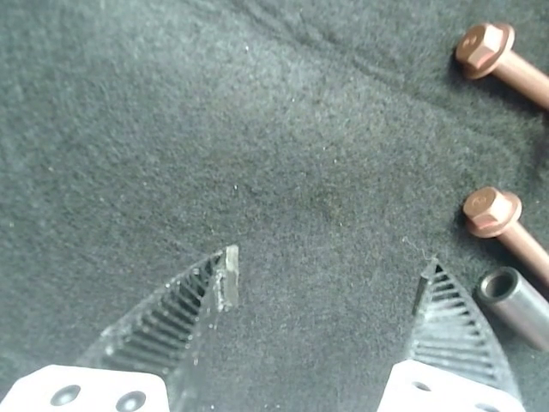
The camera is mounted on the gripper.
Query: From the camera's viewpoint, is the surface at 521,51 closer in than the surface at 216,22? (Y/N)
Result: N
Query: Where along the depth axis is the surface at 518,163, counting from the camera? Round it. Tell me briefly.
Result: 15 cm or so.
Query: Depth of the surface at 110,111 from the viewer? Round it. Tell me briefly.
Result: Maybe 12 cm.
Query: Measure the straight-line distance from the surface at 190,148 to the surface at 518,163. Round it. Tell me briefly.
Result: roughly 12 cm
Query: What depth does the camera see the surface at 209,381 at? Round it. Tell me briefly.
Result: Looks like 13 cm.
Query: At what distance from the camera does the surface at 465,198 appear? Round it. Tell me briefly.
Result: That's 15 cm.
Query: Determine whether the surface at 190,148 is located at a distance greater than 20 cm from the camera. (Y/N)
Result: N
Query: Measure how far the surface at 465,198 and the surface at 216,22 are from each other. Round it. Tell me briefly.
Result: Around 11 cm.
